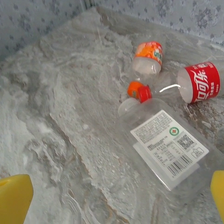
Operator: the red-labelled bottle at x=203, y=81 or the white-labelled bottle at x=168, y=149 closer to fingers
Robot: The white-labelled bottle.
